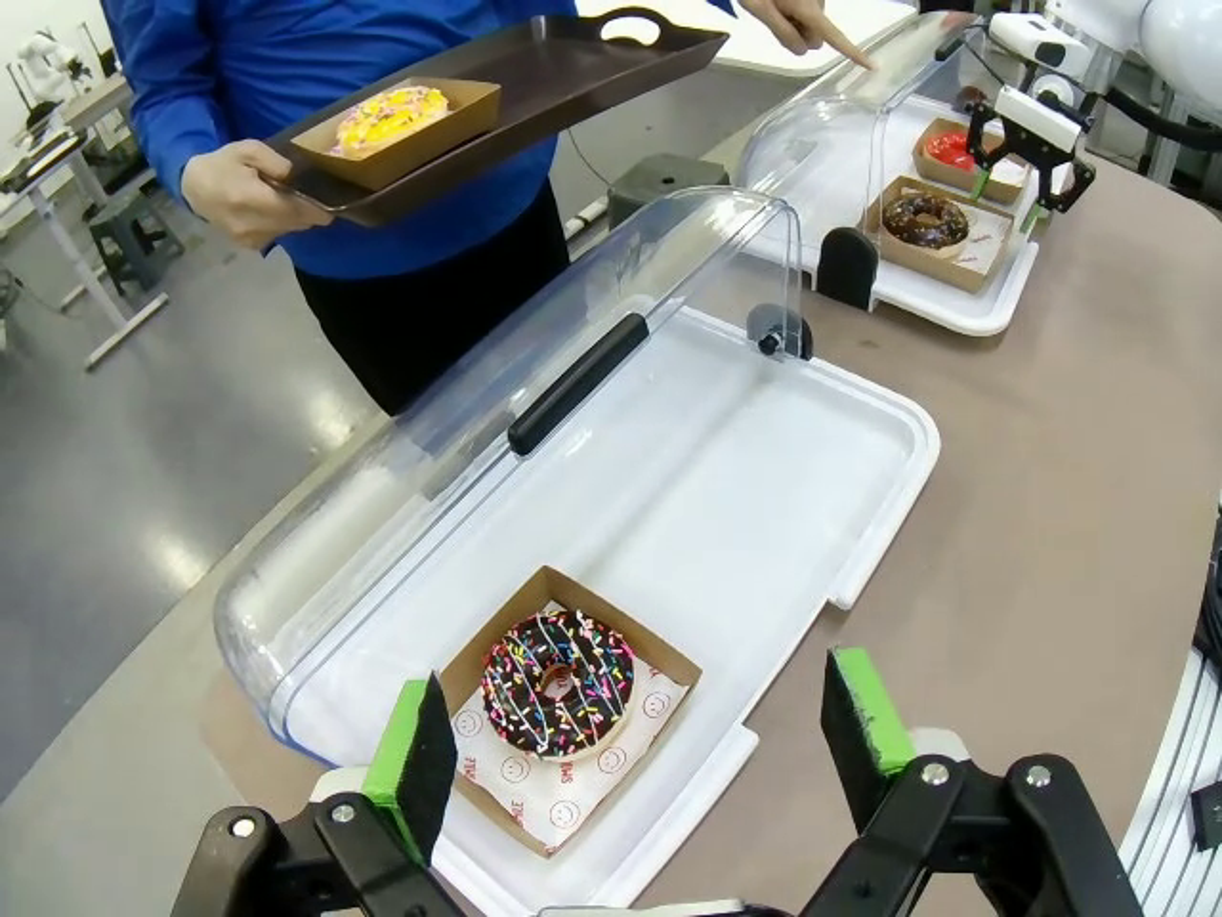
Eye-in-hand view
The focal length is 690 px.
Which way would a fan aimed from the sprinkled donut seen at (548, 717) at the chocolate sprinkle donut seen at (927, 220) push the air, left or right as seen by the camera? right
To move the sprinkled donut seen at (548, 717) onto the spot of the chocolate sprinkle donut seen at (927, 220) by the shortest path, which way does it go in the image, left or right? right
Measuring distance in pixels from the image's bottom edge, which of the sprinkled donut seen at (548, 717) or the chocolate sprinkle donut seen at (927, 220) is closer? the sprinkled donut
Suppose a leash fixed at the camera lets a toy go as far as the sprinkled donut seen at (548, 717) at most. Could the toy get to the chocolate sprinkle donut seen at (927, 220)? no
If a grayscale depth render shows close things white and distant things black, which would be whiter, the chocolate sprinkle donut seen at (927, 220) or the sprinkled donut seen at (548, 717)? the sprinkled donut
